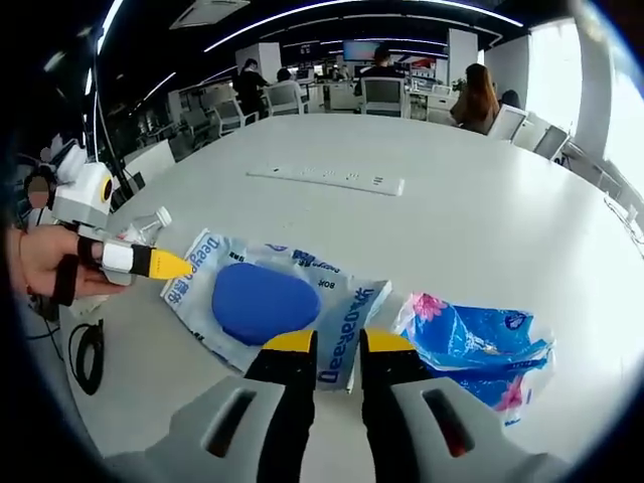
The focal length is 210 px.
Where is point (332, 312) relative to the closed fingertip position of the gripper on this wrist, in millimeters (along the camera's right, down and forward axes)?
(-12, 8, 37)

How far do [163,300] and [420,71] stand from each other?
5858 mm

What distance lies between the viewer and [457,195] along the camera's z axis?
295 mm

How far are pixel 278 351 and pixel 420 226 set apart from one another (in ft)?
0.720

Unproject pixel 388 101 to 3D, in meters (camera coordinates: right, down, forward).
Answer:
(0.601, -1.441, 1.915)

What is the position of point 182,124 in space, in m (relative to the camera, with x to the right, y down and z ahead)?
(-3.569, -2.606, 3.572)

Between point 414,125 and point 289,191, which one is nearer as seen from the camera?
point 289,191

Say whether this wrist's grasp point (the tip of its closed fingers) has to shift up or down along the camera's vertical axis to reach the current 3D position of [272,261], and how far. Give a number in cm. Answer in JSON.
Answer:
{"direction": "up", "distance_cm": 2.7}

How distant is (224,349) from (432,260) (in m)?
0.215

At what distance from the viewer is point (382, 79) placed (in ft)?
5.629

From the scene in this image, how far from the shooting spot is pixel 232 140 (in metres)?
0.669

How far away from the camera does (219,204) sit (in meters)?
0.322

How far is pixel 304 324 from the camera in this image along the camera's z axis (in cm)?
15.6

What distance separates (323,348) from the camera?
13.7 cm

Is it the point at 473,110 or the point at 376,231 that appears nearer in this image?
the point at 376,231

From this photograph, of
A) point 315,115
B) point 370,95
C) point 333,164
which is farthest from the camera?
point 370,95

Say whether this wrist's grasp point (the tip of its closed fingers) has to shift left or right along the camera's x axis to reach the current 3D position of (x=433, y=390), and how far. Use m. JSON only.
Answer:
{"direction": "right", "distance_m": 0.021}

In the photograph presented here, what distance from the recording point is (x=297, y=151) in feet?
1.540

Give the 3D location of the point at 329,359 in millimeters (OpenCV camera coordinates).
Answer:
(-3, 84, 124)

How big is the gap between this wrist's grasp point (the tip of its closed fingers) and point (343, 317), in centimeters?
2.8

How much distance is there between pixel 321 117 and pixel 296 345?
2.916 ft

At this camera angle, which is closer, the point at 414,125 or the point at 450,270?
the point at 450,270

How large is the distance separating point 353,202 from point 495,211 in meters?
0.228

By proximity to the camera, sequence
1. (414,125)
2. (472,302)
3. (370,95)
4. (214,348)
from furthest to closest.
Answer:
(370,95) → (414,125) → (472,302) → (214,348)

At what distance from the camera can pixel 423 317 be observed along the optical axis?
15.1cm

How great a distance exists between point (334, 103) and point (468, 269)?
5621mm

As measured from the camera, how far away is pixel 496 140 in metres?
0.587
